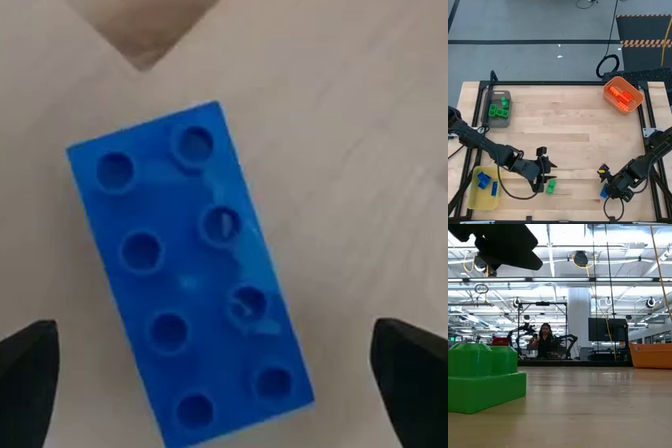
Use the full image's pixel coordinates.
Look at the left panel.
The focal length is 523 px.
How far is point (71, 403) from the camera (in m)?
0.12
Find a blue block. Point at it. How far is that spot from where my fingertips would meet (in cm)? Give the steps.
Where the fingertips would meet: at (212, 342), depth ≈ 10.9 cm
Blue block: at (190, 274), depth ≈ 10.3 cm
Forward = object depth - fingertip depth = 10.3 - 10.9 = -0.6 cm
Right of the fingertips ≈ -0.5 cm
Down from the fingertips ≈ -1.4 cm
Distance = √(forward² + right² + down²) = √((-0.6)² + (-0.5)² + (-1.4)²) = 1.6 cm
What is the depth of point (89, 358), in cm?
12.1
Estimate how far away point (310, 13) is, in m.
0.13
